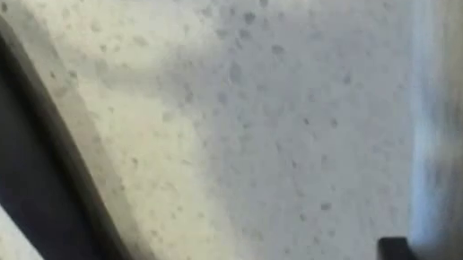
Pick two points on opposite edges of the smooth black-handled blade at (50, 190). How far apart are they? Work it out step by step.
Real size ~ 3.0 cm
Edge pixels: (10, 216), (84, 169)
Size in pixels = sqrt((84 - 10)**2 + (216 - 169)**2) = 88 px
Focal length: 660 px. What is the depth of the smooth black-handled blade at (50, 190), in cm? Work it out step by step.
Depth = focal length * real size / size in pixels = 660 * 3.0 / 88 = 22.5 cm
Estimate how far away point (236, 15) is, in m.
0.23
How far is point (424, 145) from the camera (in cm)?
14.4
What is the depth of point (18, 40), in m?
0.22
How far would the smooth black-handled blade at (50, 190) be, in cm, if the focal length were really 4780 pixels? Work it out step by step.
Depth = focal length * real size / size in pixels = 4780 * 3.0 / 88 = 163.0 cm
